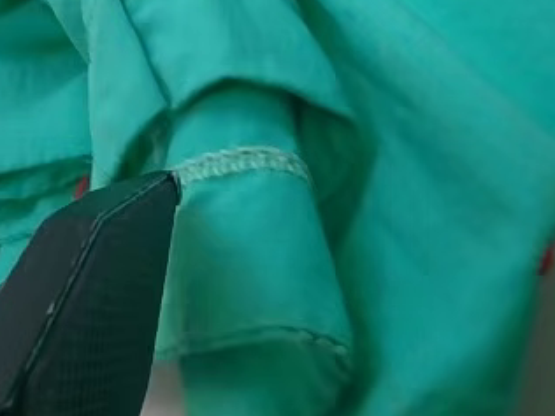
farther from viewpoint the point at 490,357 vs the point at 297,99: point at 297,99
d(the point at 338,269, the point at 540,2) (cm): 5.0
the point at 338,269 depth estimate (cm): 10.6
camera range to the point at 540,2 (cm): 9.5
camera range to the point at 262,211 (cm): 9.9
